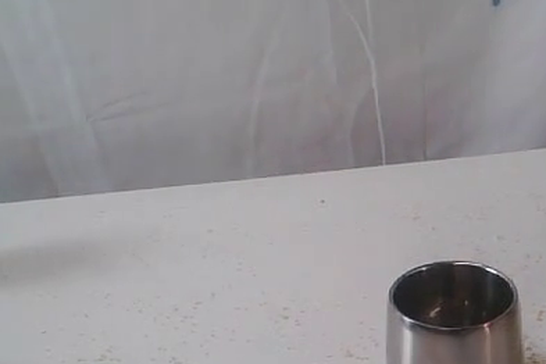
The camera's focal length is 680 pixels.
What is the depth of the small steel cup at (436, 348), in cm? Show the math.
True span ≈ 7.1 cm
Edge pixels: (386, 348), (523, 348)
Span in pixels = 523 - 386 = 137 px
Distance = focal length * true span / span in pixels = 680 * 7.1 / 137 = 35.2 cm
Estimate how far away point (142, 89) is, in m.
0.75
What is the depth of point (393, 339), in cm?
35.5
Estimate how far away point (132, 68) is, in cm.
74.0
